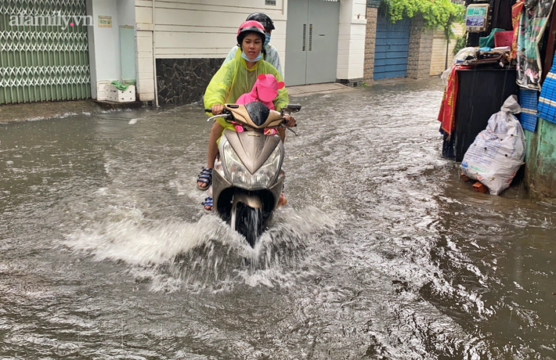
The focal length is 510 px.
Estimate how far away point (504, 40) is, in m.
6.973
